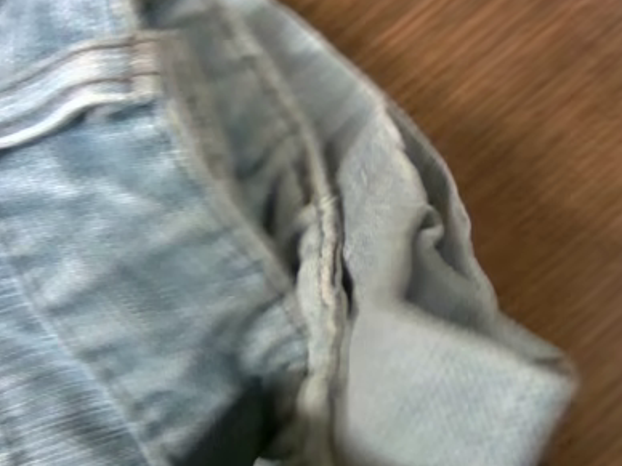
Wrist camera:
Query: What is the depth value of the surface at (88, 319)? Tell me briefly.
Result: 14.3 centimeters, roughly.
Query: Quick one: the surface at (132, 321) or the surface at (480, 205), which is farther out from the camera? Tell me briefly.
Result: The surface at (132, 321) is the farther one.
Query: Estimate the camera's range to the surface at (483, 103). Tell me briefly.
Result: 11.5 centimeters.
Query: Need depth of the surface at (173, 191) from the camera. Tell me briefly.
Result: The surface at (173, 191) sits about 13.9 centimeters away.
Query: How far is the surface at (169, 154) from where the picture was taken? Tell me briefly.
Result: Close to 14.0 centimeters.
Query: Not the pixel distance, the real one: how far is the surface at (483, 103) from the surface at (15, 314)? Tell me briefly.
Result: Around 13.6 centimeters.
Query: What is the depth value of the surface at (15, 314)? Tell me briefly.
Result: About 15.2 centimeters.
